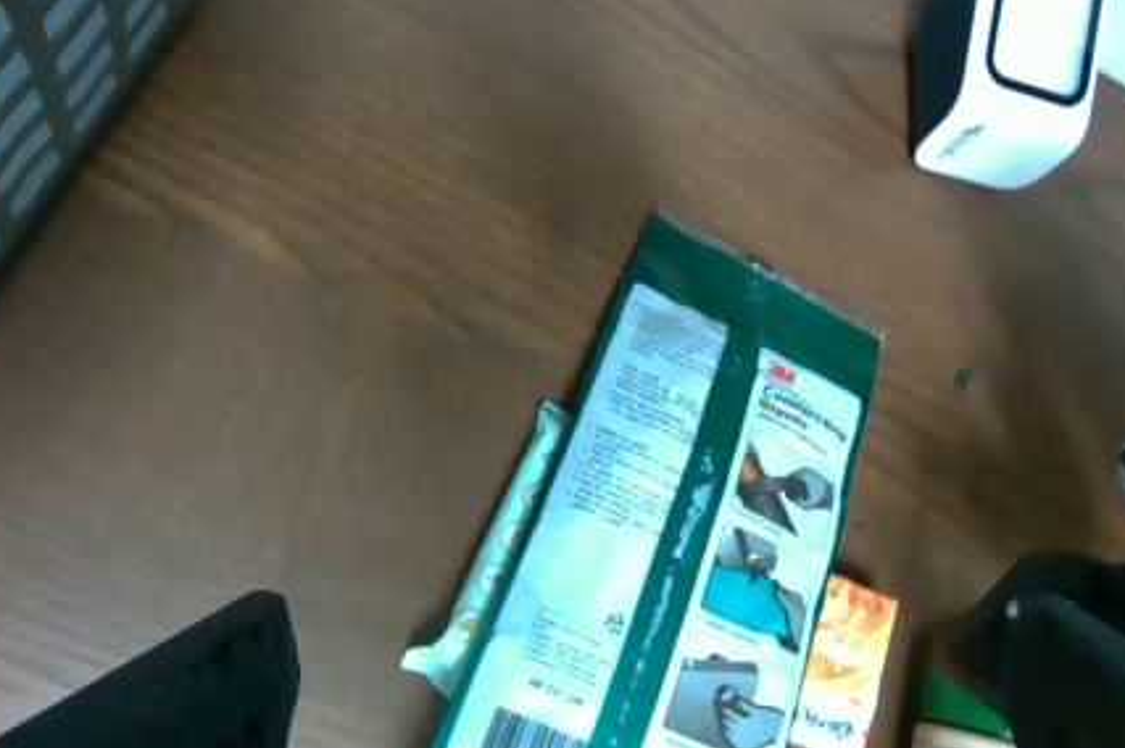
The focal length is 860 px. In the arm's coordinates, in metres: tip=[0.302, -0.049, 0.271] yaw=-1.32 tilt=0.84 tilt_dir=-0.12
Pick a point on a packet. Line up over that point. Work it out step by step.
Packet: pixel (436, 662)
Spot straight below the gripper: (377, 615)
Error right in the image: about 0.023 m
Error up in the image: about -0.017 m
Image right, in the arm's axes = (cos(yaw), sin(yaw)) = (cos(-1.32), sin(-1.32)) = (0.248, -0.969)
Image up, in the arm's axes = (-sin(yaw), cos(yaw)) = (0.969, 0.248)
Move = error right * image right + error up * image up = 0.023 * (0.248, -0.969) + (-0.017) * (0.969, 0.248) = (-0.011, -0.027) m
Target = tip + move = (0.302, -0.049) + (-0.011, -0.027) = (0.291, -0.076) m
Length of the move = sqrt((-0.011)^2 + (-0.027)^2) = 0.029 m
Already lined up (within 0.02 m)? 0.029 >= 0.02, so no
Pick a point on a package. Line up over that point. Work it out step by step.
Package: pixel (623, 704)
Spot straight below the gripper: (377, 615)
Error right in the image: about 0.088 m
Error up in the image: about -0.032 m
Image right, in the arm's axes = (cos(yaw), sin(yaw)) = (cos(-1.32), sin(-1.32)) = (0.248, -0.969)
Image up, in the arm's axes = (-sin(yaw), cos(yaw)) = (0.969, 0.248)
Move = error right * image right + error up * image up = 0.088 * (0.248, -0.969) + (-0.032) * (0.969, 0.248) = (-0.009, -0.093) m
Target = tip + move = (0.302, -0.049) + (-0.009, -0.093) = (0.293, -0.142) m
Length of the move = sqrt((-0.009)^2 + (-0.093)^2) = 0.093 m
Already lined up (within 0.02 m)? 0.093 >= 0.02, so no
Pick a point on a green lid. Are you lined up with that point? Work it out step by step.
Green lid: pixel (949, 707)
Spot straight below the gripper: (377, 615)
Error right in the image: about 0.247 m
Error up in the image: about -0.039 m
Image right, in the arm's axes = (cos(yaw), sin(yaw)) = (cos(-1.32), sin(-1.32)) = (0.248, -0.969)
Image up, in the arm's axes = (-sin(yaw), cos(yaw)) = (0.969, 0.248)
Move = error right * image right + error up * image up = 0.247 * (0.248, -0.969) + (-0.039) * (0.969, 0.248) = (0.023, -0.249) m
Target = tip + move = (0.302, -0.049) + (0.023, -0.249) = (0.325, -0.298) m
Length of the move = sqrt(0.023^2 + (-0.249)^2) = 0.250 m
Lined up (within 0.02 m)? 0.250 >= 0.02, so no
